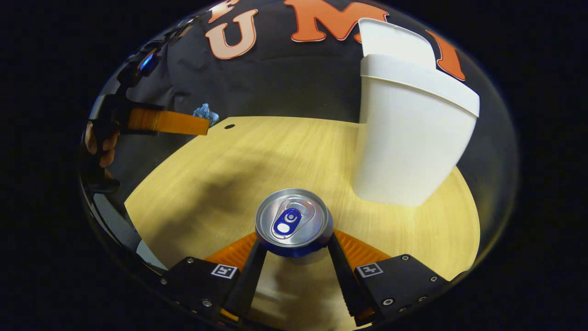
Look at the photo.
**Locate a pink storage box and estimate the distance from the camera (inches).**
I can't tell, because I don't see any pink storage box.

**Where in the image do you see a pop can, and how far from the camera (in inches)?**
292,221, 4.1 inches

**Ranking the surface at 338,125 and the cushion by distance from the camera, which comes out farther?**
I don't see the cushion anywhere in the frame.

